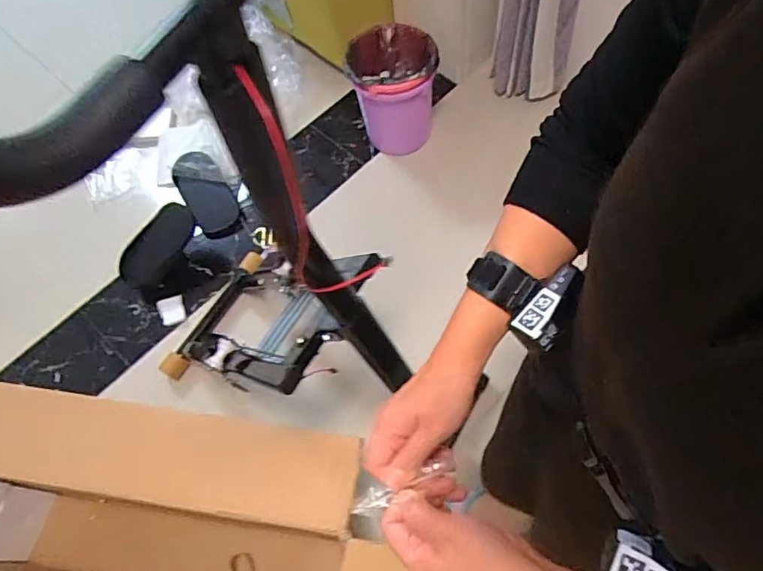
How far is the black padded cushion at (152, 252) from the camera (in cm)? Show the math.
Edge pixels: (191, 211), (126, 283)
Actual size ~ 26.4 cm
Apparent size = sqrt((191 - 126)**2 + (283 - 211)**2) = 97 px
Focal length ~ 530 px
Depth = focal length * actual size / apparent size = 530 * 26.4 / 97 = 144.2 cm
